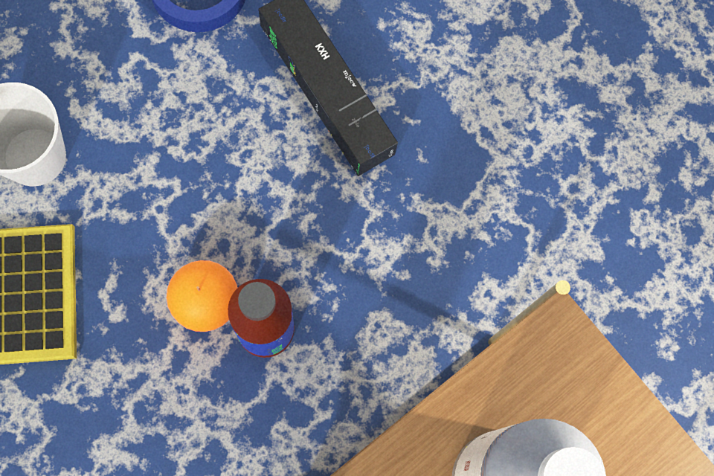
Relative to the bottle seen at (262, 317), the cup seen at (29, 136) is further back by 187mm.
Taking depth into account, the box seen at (328, 83) and the bottle seen at (262, 317) are 283mm apart.
The vector from the cup seen at (29, 136) to pixel (329, 110) has a length of 301mm.
The depth of the box seen at (328, 83) is 991mm.
